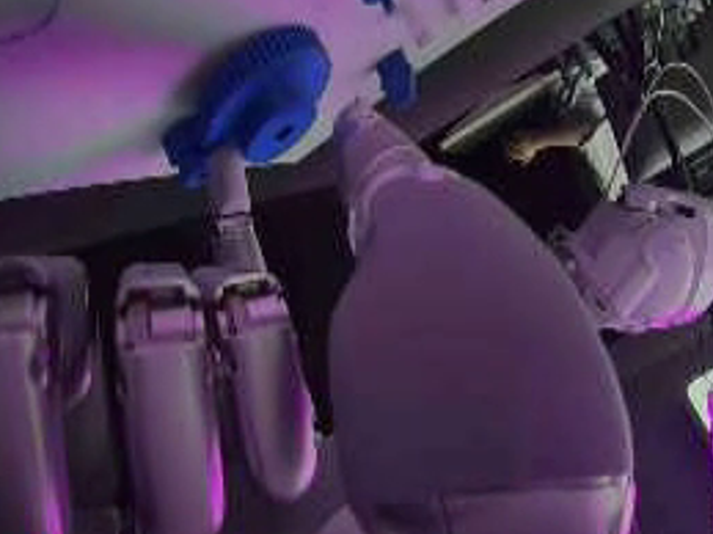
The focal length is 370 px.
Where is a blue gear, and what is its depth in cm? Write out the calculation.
Location: (262, 97)
Opposite edges: (184, 177), (320, 41)
Size in pixels = sqrt((320 - 184)**2 + (177 - 41)**2) = 192 px
Physical size ~ 7.3 cm
Distance = focal length * physical size / size in pixels = 370 * 7.3 / 192 = 14.1 cm
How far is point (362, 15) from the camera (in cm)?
15.2
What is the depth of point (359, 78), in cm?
21.6
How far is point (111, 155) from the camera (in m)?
0.141
